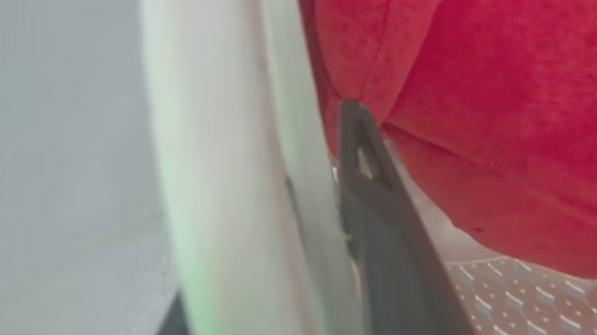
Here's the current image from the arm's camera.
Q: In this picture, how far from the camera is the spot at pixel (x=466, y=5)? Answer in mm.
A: About 165 millimeters
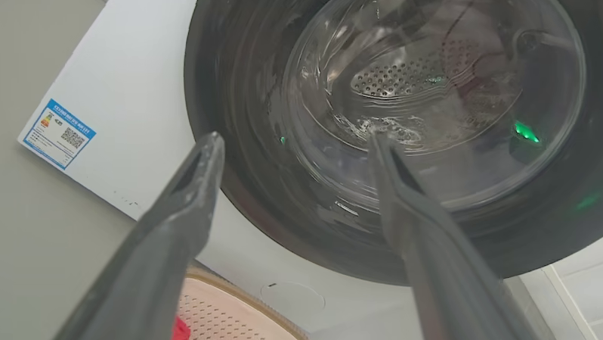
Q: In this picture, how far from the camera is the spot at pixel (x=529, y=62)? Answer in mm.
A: About 371 millimeters
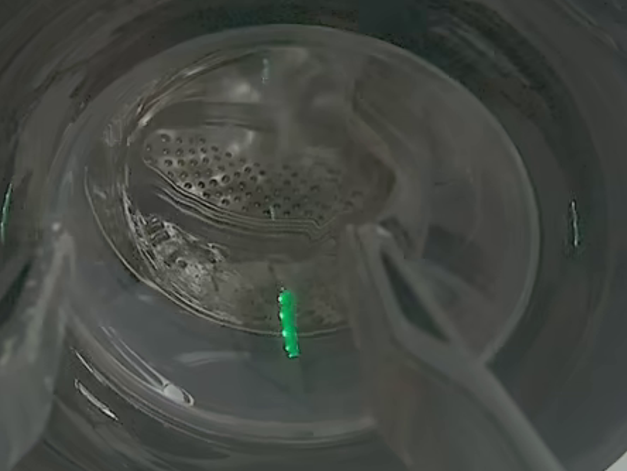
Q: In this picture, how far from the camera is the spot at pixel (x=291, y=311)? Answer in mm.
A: About 528 millimeters
